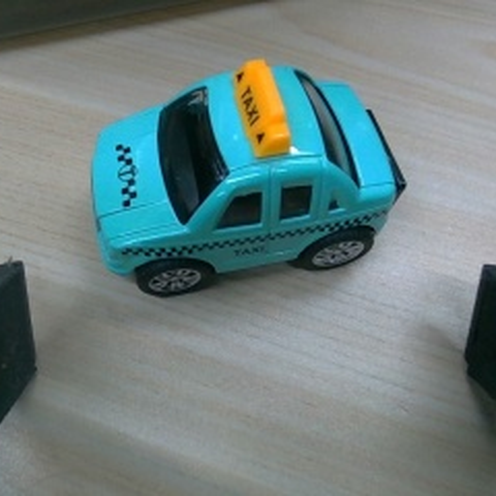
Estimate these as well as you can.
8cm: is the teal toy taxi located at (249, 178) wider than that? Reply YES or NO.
NO.
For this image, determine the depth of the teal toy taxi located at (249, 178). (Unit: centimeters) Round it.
Around 8cm.
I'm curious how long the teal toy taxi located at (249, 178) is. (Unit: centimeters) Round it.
Around 6cm.
